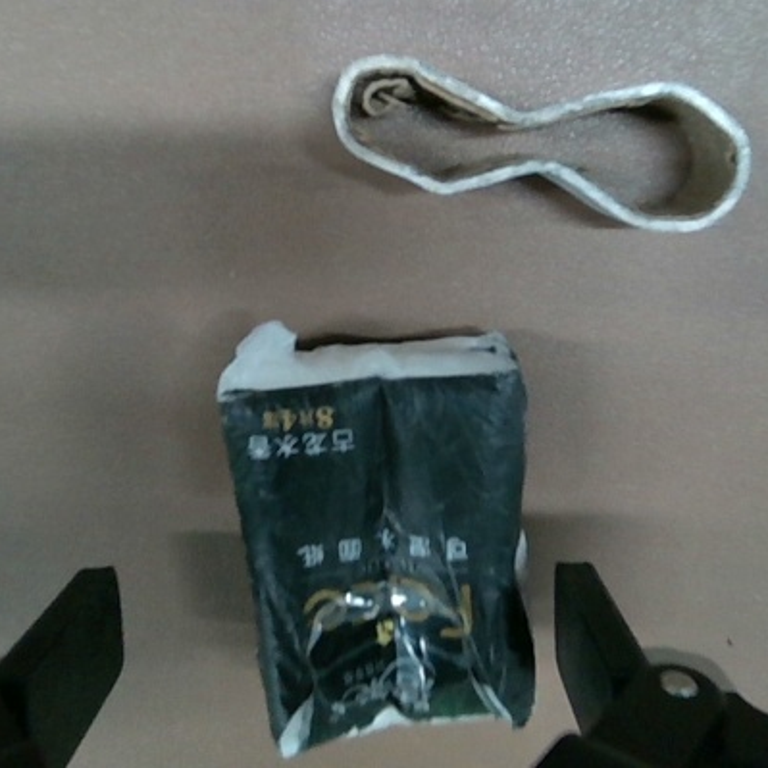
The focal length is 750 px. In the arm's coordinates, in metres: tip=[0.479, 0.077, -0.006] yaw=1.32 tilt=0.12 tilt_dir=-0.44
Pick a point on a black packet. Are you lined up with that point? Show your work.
Black packet: pixel (376, 455)
Spot straight below the gripper: (338, 580)
Gap right in the image ~ 0.011 m
Gap up in the image ~ 0.043 m
Image right, in the arm's axes = (cos(yaw), sin(yaw)) = (cos(1.32), sin(1.32)) = (0.248, 0.969)
Image up, in the arm's axes = (-sin(yaw), cos(yaw)) = (-0.969, 0.248)
Move = gap right * image right + gap up * image up = 0.011 * (0.248, 0.969) + 0.043 * (-0.969, 0.248) = (-0.039, 0.021) m
Target = tip + move = (0.479, 0.077) + (-0.039, 0.021) = (0.440, 0.098) m
Distance to move = sqrt((-0.039)**2 + 0.021**2) = 0.044 m
Lined up (within 0.02 m)? 0.044 >= 0.02, so no
